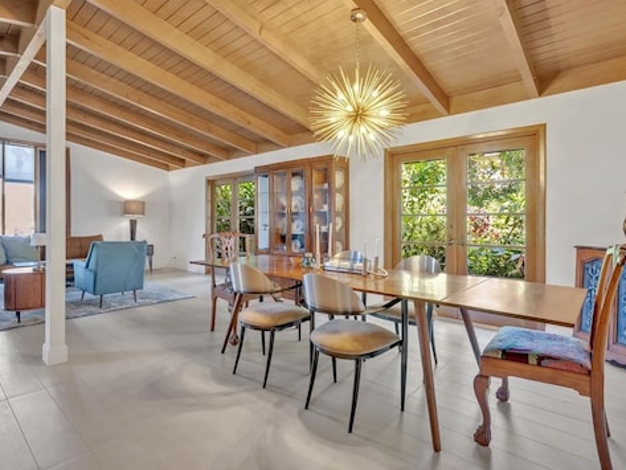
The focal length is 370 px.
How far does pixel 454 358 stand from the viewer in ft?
10.2

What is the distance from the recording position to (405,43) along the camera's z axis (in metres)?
3.22

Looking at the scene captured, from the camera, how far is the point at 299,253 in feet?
18.0

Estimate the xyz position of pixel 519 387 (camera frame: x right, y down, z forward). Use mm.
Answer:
(1372, 1015, 2630)

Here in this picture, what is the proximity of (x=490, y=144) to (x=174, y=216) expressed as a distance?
6.63m

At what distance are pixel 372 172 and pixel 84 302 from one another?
415 centimetres

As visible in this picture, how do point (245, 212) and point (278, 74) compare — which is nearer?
point (278, 74)

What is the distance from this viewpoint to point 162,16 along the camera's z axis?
317 centimetres

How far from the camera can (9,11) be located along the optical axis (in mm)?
3000

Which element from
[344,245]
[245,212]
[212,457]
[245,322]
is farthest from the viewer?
[245,212]

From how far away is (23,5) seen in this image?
307 centimetres

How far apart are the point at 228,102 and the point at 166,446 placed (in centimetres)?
411

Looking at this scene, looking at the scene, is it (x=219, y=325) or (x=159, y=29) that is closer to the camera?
(x=159, y=29)

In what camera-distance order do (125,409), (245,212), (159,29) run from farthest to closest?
(245,212)
(159,29)
(125,409)

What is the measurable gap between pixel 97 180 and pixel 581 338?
26.2 feet

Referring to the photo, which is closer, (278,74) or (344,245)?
(278,74)

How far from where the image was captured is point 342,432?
200 centimetres

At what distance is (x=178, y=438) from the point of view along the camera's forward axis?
1.87 meters

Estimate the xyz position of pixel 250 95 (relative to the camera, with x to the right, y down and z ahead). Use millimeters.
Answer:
(-798, -1763, 4573)

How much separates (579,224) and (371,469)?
298cm

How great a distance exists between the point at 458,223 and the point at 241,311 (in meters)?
2.68

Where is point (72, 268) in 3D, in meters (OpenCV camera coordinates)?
(-3.64, 0.50, 5.35)

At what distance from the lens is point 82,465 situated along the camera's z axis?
1.65m
